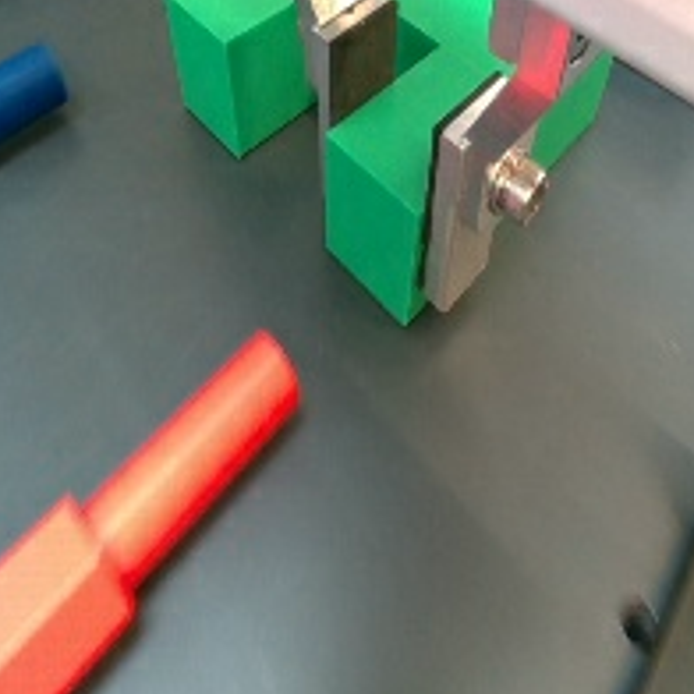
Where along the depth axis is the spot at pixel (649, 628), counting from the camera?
11.2 centimeters.
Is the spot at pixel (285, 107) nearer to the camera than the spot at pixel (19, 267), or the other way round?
The spot at pixel (19, 267).
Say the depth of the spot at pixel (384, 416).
13.3 centimeters.
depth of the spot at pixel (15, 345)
14.1 centimeters.
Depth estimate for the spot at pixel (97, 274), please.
15.2 centimeters.
